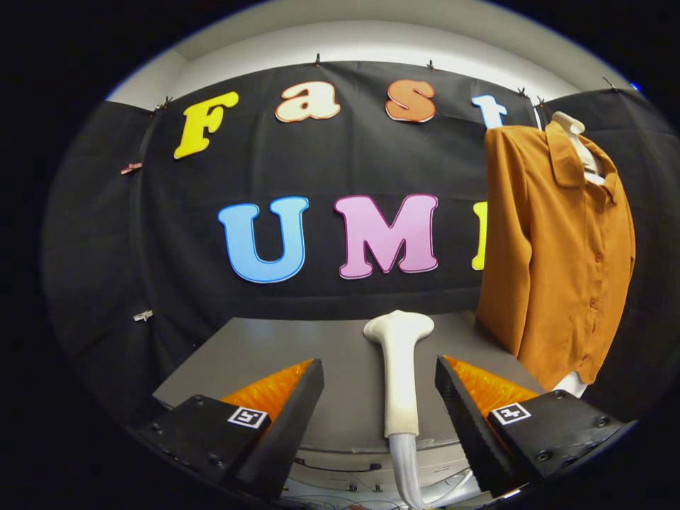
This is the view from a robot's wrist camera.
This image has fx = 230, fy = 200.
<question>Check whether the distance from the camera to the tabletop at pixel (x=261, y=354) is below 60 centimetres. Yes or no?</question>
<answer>yes</answer>
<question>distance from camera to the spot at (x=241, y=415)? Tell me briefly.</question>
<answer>Approximately 6.5 centimetres.</answer>
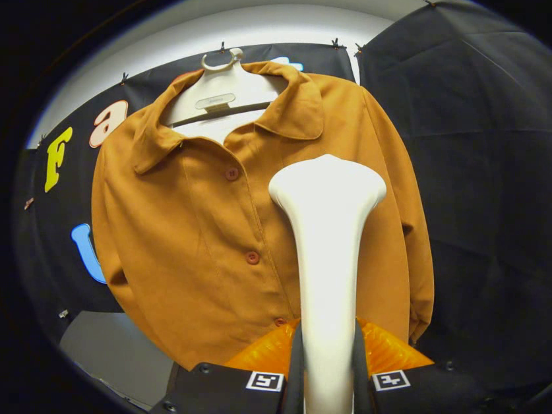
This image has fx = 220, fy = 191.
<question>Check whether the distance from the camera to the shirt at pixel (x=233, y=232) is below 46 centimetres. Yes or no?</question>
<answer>yes</answer>
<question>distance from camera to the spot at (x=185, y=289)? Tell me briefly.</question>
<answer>Approximately 22.3 centimetres.</answer>
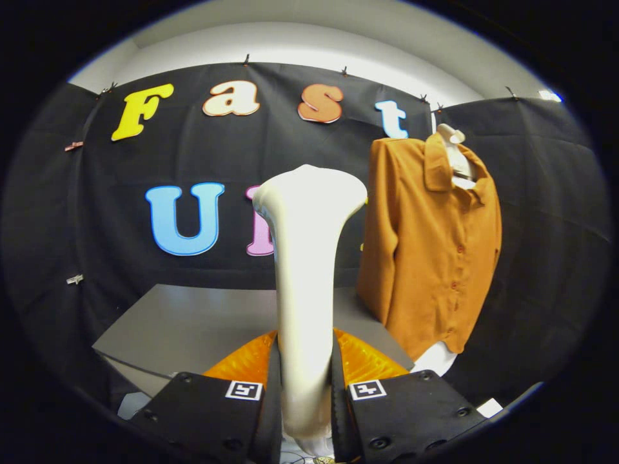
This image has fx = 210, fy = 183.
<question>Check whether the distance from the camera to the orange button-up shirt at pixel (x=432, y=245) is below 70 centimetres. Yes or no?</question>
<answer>yes</answer>
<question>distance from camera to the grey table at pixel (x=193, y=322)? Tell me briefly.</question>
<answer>Approximately 31.3 centimetres.</answer>
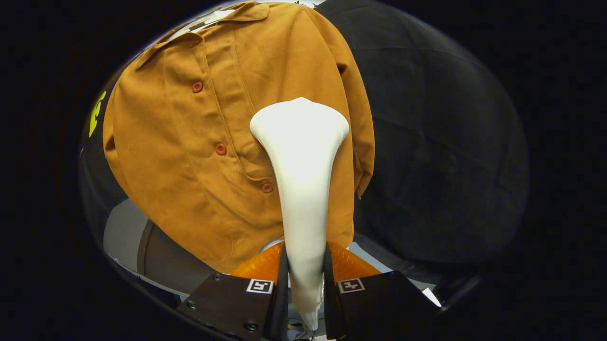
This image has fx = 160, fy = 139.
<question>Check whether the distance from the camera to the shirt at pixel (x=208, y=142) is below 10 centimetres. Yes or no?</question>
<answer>no</answer>
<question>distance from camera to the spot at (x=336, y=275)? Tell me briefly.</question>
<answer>Approximately 7.9 centimetres.</answer>
